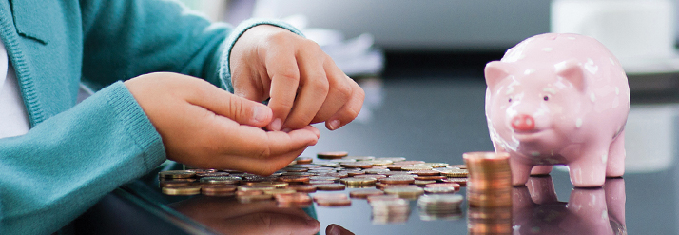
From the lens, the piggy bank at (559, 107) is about 42.5 centimetres away.
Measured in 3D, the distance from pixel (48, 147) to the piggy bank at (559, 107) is 29.7 centimetres.
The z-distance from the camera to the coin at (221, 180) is 47.5 centimetres.
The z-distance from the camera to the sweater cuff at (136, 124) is 45.3 centimetres.
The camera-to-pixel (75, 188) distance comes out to 43.5 centimetres.
